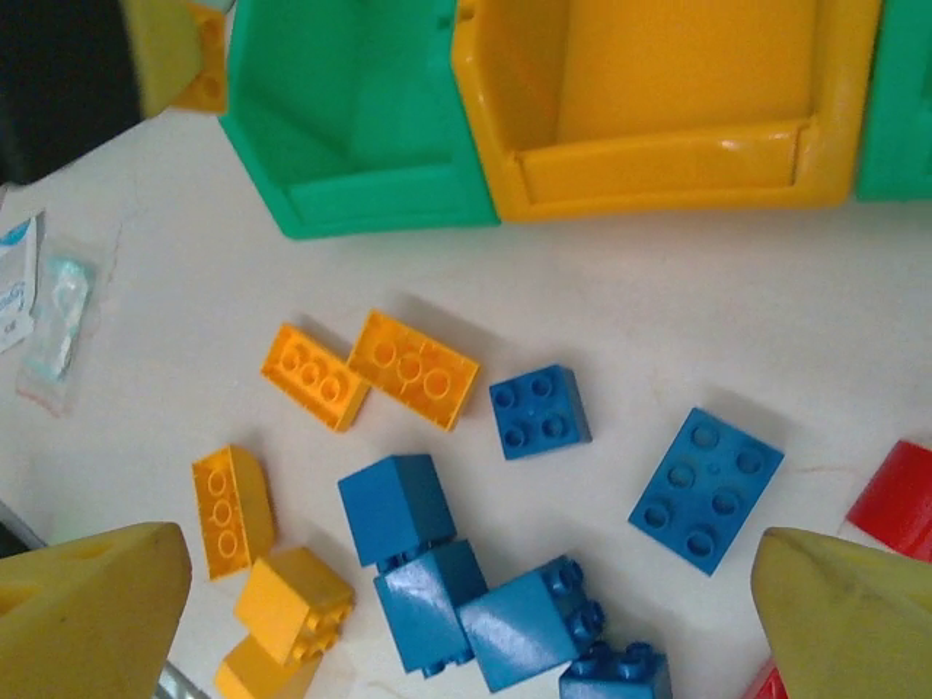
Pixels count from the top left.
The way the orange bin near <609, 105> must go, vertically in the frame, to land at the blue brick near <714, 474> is down.
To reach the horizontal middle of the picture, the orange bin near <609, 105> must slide left.
